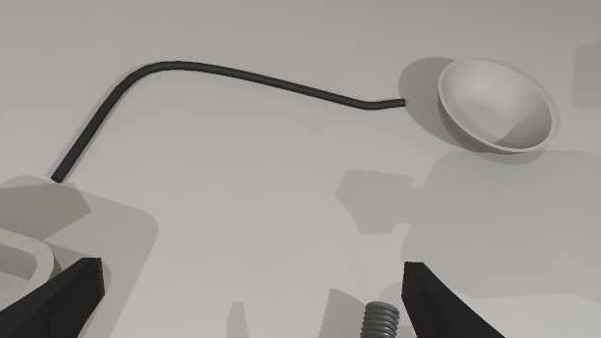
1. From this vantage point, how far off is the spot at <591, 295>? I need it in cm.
33.0 cm
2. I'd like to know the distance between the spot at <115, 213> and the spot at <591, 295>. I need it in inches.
12.7 in
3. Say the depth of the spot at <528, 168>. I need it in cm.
38.6 cm
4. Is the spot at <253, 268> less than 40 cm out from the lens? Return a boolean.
true
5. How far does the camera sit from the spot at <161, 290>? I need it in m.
0.277 m
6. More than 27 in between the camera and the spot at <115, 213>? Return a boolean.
false
